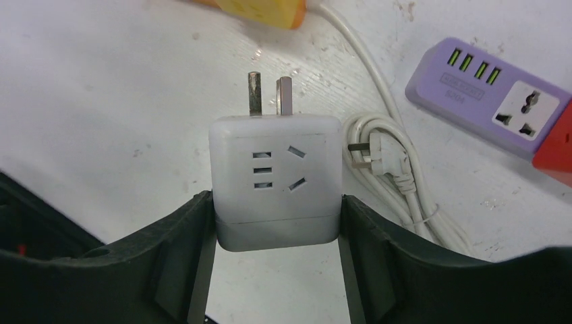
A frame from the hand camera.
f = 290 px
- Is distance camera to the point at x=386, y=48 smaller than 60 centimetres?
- Yes
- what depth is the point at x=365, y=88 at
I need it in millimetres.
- 256 millimetres
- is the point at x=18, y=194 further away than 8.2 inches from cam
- Yes
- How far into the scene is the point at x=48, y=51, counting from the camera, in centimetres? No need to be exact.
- 30 centimetres
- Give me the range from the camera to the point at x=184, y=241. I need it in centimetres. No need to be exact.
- 10 centimetres
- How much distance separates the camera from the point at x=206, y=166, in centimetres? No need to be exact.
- 29 centimetres
